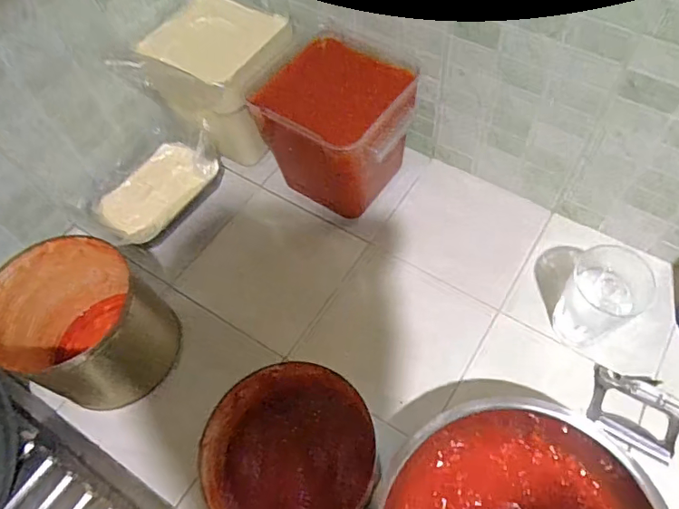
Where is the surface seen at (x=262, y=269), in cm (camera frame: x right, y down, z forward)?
(-10.7, 2.1, 71.8)

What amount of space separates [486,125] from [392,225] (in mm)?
191

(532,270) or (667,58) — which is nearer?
(667,58)

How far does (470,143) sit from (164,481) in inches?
22.82

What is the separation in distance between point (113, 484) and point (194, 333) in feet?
0.620

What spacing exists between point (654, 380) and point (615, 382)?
0.142 feet

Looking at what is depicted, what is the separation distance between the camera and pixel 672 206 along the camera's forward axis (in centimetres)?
58.2

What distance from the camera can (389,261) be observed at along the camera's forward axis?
707mm

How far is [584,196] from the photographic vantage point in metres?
0.659

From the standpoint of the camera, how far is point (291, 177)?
2.498 ft

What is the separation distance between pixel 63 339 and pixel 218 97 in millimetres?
364

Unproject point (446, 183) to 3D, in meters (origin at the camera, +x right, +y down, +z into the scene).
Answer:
(0.164, -0.109, 0.758)

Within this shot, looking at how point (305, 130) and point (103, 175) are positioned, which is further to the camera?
point (103, 175)

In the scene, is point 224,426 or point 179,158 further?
point 179,158

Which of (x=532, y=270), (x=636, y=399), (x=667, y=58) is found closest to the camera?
(x=667, y=58)

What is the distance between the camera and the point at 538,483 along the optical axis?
0.514 metres

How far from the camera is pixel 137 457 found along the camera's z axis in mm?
599

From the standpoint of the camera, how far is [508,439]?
21.04 inches

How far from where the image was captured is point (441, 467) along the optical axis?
52.3 centimetres

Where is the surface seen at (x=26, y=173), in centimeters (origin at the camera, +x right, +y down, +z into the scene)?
(-42.0, -11.0, 71.7)

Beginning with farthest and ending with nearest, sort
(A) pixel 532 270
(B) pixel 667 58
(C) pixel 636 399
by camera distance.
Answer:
(A) pixel 532 270 → (C) pixel 636 399 → (B) pixel 667 58

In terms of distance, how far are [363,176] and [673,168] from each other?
359 mm

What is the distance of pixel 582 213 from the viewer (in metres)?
0.688
